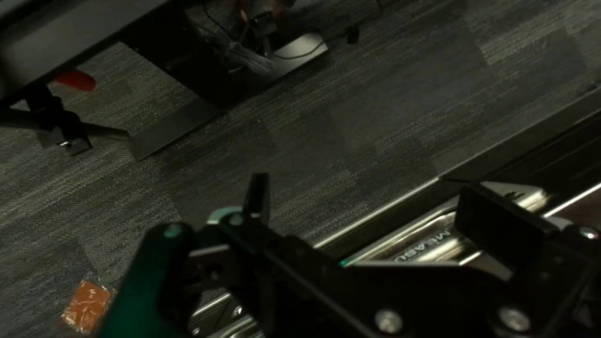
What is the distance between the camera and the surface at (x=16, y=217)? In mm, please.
1093

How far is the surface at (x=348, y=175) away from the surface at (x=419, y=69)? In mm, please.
405

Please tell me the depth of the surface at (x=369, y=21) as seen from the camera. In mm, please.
1091

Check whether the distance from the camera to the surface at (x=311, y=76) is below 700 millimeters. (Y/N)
N

